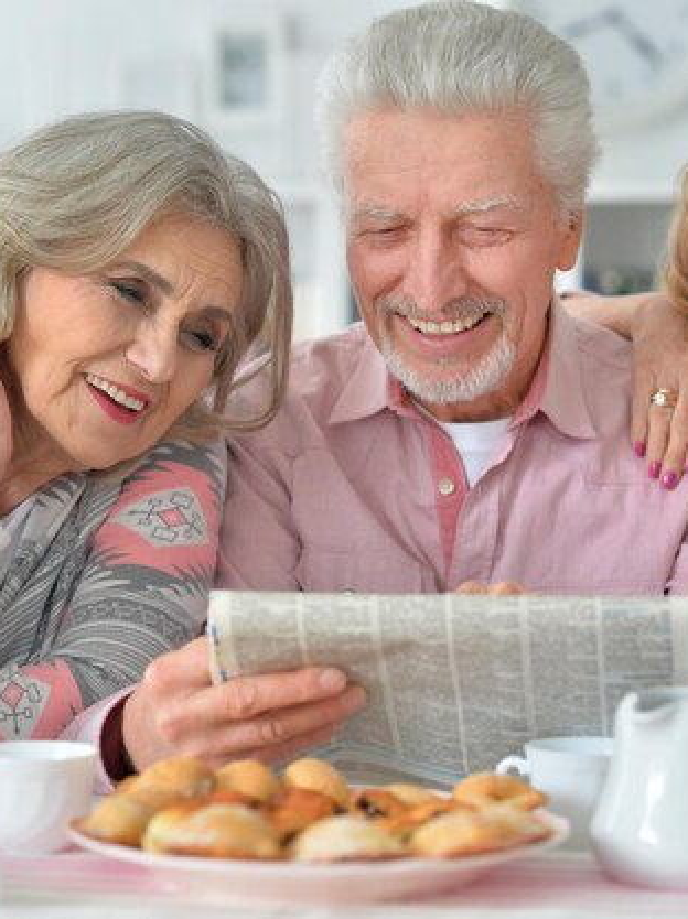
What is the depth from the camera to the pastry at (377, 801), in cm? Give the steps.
Opposite edges: (354, 799), (409, 807)
Physical span across the line of sight ~ 3.2 cm
Span in the image = sqrt((409 - 354)**2 + (807 - 799)**2) = 56 px
Focal length ~ 2890 px
Depth = focal length * physical span / span in the image = 2890 * 3.2 / 56 = 165.1 cm
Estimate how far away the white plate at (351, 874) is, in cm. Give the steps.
Opposite edges: (76, 846), (568, 830)
Physical span across the line of sight ~ 26.6 cm
Span in the image = sqrt((568 - 76)**2 + (846 - 830)**2) = 492 px
Depth = focal length * physical span / span in the image = 2890 * 26.6 / 492 = 156.2 cm
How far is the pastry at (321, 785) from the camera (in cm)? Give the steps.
Opposite edges: (283, 770), (351, 798)
Physical span across the line of sight ~ 4.2 cm
Span in the image = sqrt((351 - 283)**2 + (798 - 770)**2) = 74 px
Depth = focal length * physical span / span in the image = 2890 * 4.2 / 74 = 164.0 cm
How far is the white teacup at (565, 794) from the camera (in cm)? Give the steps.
Opposite edges: (495, 765), (609, 765)
Physical span across the line of sight ~ 6.7 cm
Span in the image = 609 - 495 = 114 px
Depth = focal length * physical span / span in the image = 2890 * 6.7 / 114 = 169.9 cm
